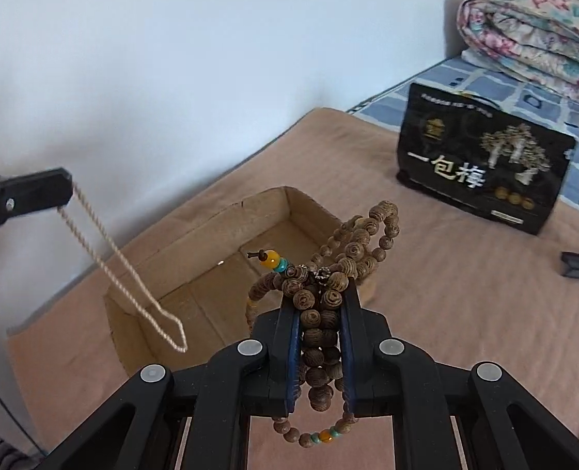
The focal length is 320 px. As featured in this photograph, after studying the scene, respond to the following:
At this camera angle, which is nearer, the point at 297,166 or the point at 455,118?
the point at 455,118

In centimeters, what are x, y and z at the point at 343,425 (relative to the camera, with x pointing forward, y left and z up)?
(10.7, -1.9, -7.5)

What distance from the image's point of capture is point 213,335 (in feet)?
1.05

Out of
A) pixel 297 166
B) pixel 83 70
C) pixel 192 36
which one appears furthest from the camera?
pixel 297 166

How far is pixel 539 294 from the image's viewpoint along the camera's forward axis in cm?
28.5

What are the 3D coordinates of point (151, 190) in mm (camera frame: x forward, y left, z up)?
(453, 213, 64)

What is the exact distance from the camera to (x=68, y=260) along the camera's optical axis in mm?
401

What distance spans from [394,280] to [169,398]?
31.2cm

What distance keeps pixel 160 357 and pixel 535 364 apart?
39.5 cm

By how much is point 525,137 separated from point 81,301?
62.2cm

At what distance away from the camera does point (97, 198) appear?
0.40 m

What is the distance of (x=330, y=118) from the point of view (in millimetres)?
573

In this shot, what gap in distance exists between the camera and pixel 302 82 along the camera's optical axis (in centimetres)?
54.6

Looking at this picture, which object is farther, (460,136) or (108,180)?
(108,180)

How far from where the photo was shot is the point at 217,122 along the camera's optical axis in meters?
0.47

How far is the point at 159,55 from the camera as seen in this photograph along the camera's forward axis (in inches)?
13.87

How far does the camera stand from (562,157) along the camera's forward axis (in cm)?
26.3

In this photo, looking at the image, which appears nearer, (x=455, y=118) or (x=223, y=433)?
(x=223, y=433)

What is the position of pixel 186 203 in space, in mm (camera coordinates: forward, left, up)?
(479, 162, 47)

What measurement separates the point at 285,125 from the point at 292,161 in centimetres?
10.1

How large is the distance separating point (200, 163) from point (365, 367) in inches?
18.51

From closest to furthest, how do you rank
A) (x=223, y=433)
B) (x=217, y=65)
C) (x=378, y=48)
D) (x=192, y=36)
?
(x=223, y=433) → (x=192, y=36) → (x=217, y=65) → (x=378, y=48)

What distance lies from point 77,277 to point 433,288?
0.51 meters
